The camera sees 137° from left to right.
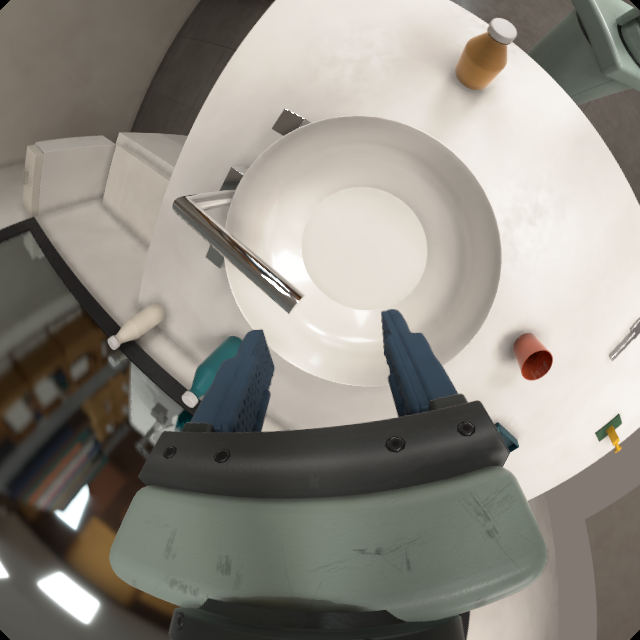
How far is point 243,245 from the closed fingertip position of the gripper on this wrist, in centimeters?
18.6

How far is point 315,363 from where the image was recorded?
508mm

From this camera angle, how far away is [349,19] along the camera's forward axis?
0.863 feet

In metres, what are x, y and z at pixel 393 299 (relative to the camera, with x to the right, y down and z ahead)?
(0.142, -0.039, 0.503)

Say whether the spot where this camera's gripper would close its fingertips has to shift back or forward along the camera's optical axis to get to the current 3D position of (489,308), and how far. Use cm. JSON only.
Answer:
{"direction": "forward", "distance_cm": 19.3}

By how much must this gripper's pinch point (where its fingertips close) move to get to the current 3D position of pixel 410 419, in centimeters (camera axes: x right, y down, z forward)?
(2.0, 1.3, -9.2)

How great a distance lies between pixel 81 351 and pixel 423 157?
86.5 centimetres

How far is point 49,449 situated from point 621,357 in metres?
1.40

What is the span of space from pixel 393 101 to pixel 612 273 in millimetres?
575

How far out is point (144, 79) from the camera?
40.07 inches

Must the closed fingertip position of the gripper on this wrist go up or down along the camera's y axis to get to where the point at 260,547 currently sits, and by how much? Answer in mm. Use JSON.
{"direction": "down", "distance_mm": 30}

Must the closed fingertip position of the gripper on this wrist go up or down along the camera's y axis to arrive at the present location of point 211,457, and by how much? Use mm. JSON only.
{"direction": "down", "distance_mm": 23}

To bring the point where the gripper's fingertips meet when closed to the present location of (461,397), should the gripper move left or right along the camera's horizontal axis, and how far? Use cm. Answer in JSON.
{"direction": "right", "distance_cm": 4.1}

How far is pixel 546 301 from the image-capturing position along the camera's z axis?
0.41 meters

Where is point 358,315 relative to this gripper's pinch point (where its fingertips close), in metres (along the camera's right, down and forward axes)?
(0.074, -0.021, 0.380)

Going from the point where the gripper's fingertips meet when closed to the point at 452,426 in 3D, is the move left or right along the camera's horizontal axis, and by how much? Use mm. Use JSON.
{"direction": "right", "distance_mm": 29}

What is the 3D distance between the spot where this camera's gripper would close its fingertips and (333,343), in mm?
386

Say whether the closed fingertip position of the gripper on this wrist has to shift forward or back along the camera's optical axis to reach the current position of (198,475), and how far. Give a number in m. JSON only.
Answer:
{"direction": "back", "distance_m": 0.099}

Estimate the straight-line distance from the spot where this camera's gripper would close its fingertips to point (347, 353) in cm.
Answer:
37.9

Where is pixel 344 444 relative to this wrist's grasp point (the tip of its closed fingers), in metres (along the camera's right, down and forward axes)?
(0.003, 0.017, -0.094)
